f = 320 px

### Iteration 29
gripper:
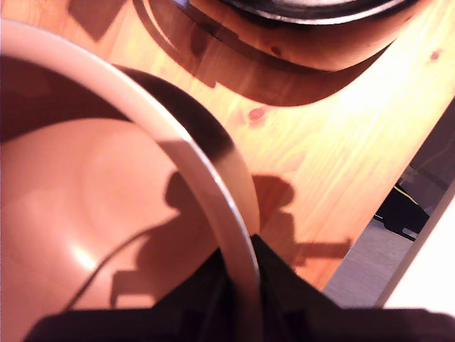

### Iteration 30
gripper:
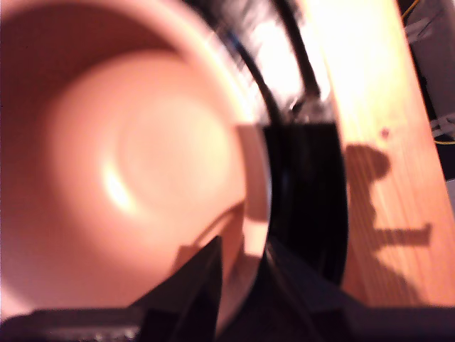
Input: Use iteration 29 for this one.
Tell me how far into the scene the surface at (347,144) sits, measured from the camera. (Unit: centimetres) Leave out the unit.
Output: 30.5
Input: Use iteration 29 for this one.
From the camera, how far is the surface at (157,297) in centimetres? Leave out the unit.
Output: 17.4
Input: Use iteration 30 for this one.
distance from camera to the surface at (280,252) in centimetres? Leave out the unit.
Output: 11.2
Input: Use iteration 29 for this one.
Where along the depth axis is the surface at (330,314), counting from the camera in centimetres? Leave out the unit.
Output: 5.7
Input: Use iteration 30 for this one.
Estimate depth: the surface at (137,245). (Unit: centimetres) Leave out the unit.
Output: 18.4
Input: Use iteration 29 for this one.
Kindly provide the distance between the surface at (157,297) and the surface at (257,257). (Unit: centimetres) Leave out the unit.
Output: 9.0
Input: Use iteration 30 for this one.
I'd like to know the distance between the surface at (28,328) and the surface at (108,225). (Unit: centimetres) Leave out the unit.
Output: 13.5
